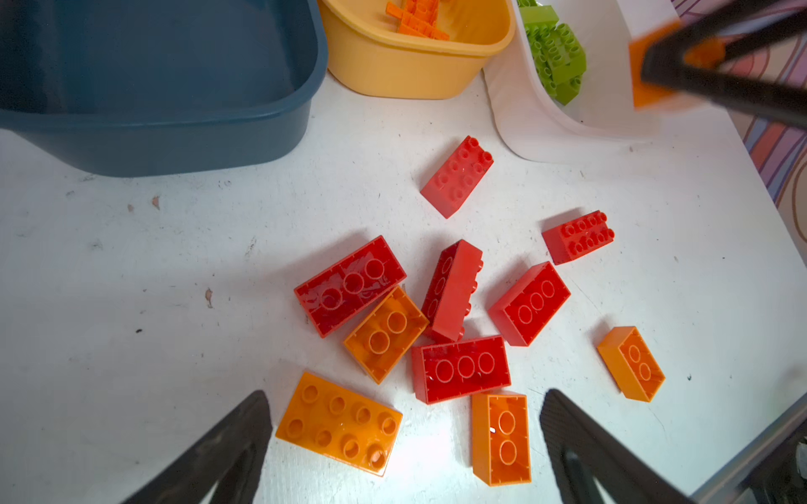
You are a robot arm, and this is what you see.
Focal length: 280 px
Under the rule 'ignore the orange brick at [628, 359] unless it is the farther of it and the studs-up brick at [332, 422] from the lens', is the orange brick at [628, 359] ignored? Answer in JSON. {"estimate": "no"}
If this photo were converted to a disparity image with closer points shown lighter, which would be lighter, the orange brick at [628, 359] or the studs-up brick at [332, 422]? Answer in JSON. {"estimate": "the studs-up brick"}
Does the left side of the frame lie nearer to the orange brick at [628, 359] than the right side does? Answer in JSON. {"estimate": "no"}
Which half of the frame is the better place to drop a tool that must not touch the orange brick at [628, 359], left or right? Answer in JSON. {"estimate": "left"}
